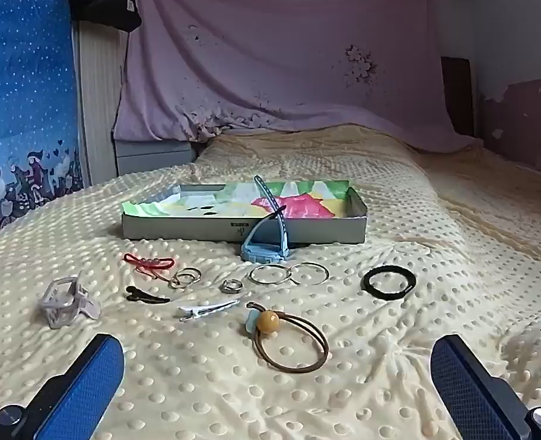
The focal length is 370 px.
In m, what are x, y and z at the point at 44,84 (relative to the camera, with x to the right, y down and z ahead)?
(-0.849, -0.518, 1.114)

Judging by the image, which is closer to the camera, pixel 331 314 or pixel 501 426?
pixel 501 426

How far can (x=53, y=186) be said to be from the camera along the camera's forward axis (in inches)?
46.87

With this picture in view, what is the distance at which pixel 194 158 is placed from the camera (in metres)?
1.719

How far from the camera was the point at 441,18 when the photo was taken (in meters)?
1.679

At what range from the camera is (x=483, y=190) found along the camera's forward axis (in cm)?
98.0

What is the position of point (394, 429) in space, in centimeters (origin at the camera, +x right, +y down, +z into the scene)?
(7.9, 13.3, 19.6)

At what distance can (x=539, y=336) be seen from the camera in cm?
25.1

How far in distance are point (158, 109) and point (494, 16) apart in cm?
176.7

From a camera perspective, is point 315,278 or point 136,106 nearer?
point 315,278

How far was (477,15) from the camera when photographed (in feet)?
5.110

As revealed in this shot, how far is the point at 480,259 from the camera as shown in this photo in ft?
1.758

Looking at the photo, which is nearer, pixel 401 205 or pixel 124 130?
pixel 401 205

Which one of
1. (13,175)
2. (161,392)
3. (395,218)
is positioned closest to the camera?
(161,392)

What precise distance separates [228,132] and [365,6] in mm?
1072

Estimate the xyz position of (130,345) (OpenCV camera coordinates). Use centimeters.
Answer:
(-11.7, 10.3, 27.6)

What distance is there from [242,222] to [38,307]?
0.272 metres

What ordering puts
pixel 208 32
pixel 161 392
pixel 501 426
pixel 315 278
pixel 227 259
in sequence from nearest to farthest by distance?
pixel 501 426, pixel 161 392, pixel 315 278, pixel 227 259, pixel 208 32

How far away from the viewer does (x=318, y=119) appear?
158.1 cm

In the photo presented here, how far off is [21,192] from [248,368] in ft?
3.792

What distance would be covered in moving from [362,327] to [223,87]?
65.14 inches

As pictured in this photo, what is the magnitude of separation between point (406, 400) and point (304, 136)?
1408 millimetres

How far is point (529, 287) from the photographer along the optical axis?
1.457 ft
